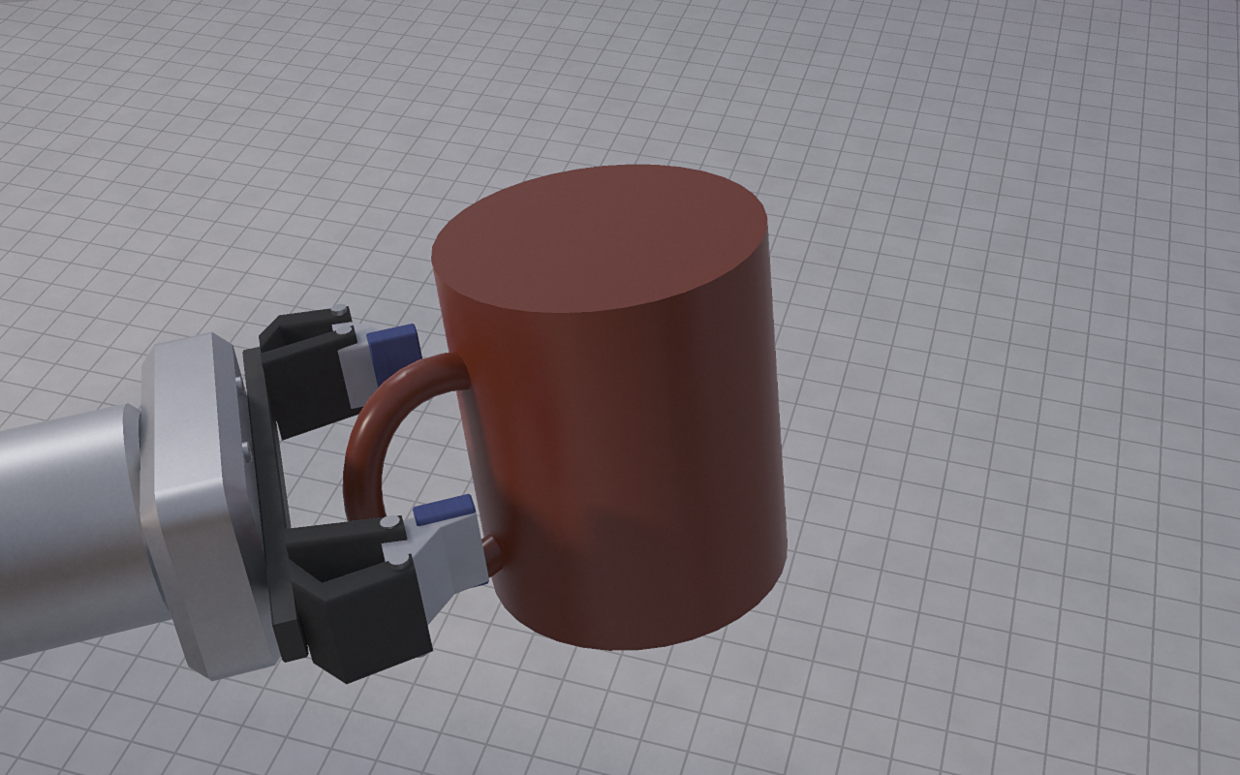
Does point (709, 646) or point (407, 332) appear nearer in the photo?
point (407, 332)

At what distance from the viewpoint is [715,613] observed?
1.312ft

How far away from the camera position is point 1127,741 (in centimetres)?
153.9

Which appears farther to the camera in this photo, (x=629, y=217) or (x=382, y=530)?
(x=629, y=217)

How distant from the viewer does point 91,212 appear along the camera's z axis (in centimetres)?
222.9

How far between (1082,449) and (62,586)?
165.0cm

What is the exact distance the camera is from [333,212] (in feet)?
7.31

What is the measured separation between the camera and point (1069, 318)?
204.7 cm

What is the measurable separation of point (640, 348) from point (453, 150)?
6.721ft

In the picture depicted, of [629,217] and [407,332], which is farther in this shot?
[407,332]

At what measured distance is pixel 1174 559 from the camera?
1723 millimetres

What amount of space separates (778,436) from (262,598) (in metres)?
0.14

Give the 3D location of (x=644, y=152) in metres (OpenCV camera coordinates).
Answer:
(0.038, -0.363, 2.350)

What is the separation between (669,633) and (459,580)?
6.6cm

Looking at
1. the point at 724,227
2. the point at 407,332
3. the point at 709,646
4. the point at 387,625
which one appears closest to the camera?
the point at 387,625

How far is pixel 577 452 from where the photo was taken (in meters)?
0.37

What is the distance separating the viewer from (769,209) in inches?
88.03

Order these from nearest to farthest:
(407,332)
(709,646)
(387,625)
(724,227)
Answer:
(387,625) < (724,227) < (407,332) < (709,646)

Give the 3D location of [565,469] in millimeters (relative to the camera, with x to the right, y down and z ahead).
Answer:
(-13, 20, 373)

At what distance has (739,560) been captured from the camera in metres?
0.40

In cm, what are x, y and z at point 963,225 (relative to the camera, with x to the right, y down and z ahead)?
(49.9, -23.6, 220.7)

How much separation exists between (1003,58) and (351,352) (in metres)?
2.32

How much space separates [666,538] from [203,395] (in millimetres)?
121
